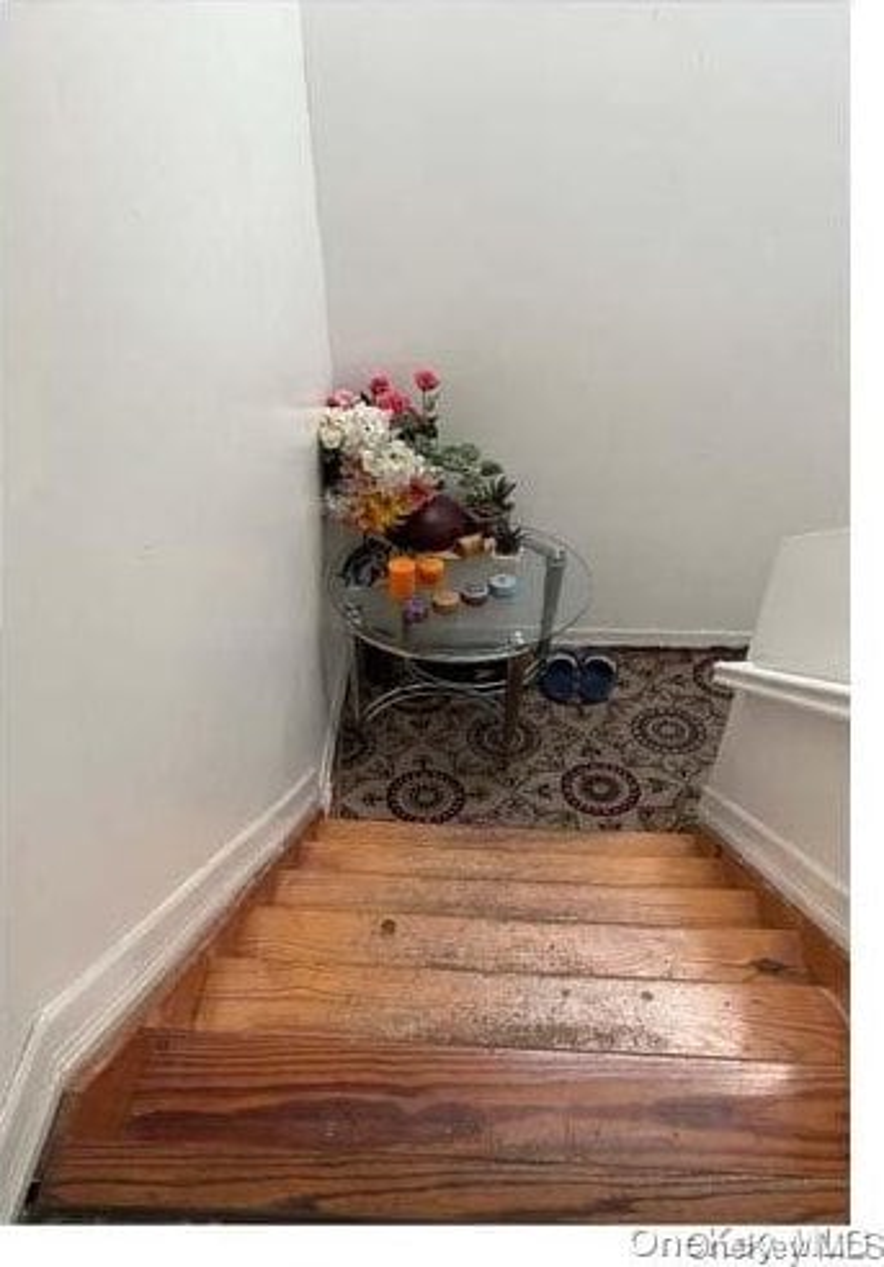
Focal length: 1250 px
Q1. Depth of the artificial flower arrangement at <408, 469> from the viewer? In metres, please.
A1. Roughly 2.501 metres.

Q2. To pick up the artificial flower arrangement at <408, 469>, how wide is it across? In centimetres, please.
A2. The artificial flower arrangement at <408, 469>: about 48.3 centimetres.

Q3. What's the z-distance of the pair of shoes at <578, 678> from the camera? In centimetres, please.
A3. 311.0 centimetres, roughly.

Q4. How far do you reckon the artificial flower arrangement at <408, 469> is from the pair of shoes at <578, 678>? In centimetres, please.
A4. Somewhere around 85.4 centimetres.

